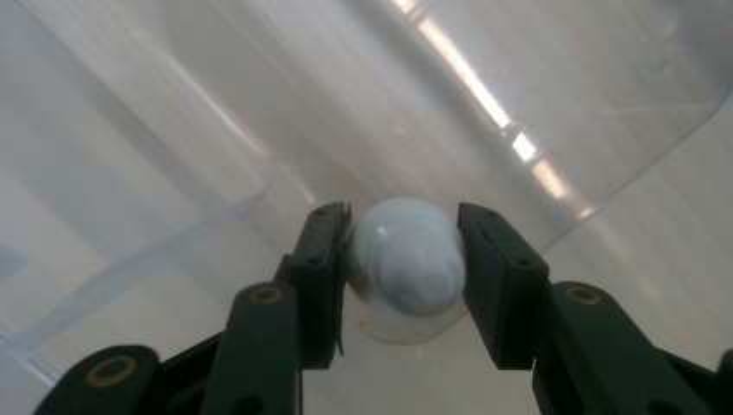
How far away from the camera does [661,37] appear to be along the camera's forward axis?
13.3 cm

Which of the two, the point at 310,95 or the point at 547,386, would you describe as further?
the point at 310,95

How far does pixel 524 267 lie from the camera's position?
74 mm

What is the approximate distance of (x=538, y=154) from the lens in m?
0.145

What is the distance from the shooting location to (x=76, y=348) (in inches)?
6.70

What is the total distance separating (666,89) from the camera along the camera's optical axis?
0.138 meters

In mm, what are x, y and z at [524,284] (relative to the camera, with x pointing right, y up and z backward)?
(31, -15, -74)

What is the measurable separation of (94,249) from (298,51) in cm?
11.9

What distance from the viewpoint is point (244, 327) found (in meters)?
0.062

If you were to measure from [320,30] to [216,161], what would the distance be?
0.063m

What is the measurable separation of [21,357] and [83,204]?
0.084m

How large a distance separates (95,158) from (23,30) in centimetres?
5.0

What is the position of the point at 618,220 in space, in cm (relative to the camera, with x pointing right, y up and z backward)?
(10.2, -0.5, -15.1)

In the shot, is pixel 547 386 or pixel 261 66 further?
pixel 261 66

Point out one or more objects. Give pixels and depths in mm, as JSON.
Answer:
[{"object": "white ball", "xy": [407, 258], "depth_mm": 77}]

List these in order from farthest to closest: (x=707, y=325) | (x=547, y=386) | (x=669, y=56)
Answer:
(x=707, y=325) > (x=669, y=56) > (x=547, y=386)

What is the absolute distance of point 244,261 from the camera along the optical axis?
158mm

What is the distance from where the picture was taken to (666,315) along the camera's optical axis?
162 millimetres
